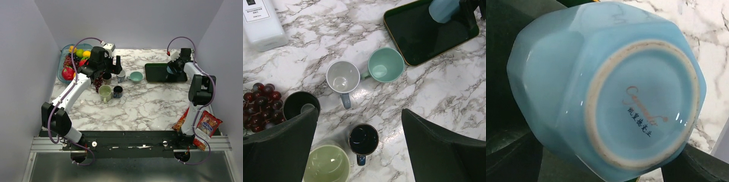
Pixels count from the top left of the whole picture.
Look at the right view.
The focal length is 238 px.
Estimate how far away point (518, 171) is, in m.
0.11
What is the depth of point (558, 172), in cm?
20.0
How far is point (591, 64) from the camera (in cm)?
7.6
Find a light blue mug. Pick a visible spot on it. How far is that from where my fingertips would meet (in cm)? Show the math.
Where the fingertips would meet: at (600, 133), depth ~ 14.9 cm
Light blue mug: at (608, 101), depth ~ 8.1 cm
Forward = object depth - fingertip depth = 8.1 - 14.9 = -6.8 cm
Right of the fingertips ~ 0.6 cm
Down from the fingertips ~ -2.0 cm
Distance = sqrt(forward**2 + right**2 + down**2) = sqrt((-6.8)**2 + 0.6**2 + (-2.0)**2) = 7.1 cm
